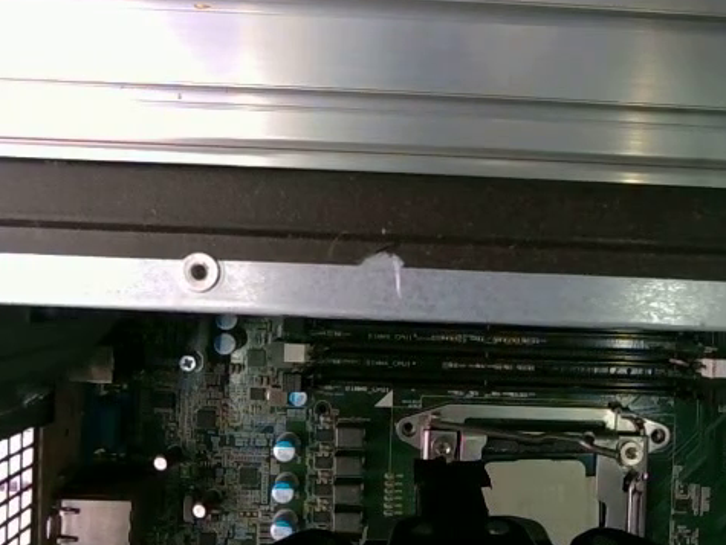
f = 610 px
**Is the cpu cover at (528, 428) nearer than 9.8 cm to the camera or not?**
no

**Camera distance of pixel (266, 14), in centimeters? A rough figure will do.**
Its depth is about 25 cm.

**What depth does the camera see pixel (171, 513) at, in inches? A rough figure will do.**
I'd estimate 9 in.

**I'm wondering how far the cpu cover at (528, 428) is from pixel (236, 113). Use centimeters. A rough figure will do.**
~17 cm

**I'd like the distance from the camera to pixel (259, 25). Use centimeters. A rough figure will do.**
It's roughly 25 cm from the lens.

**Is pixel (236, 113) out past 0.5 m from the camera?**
no

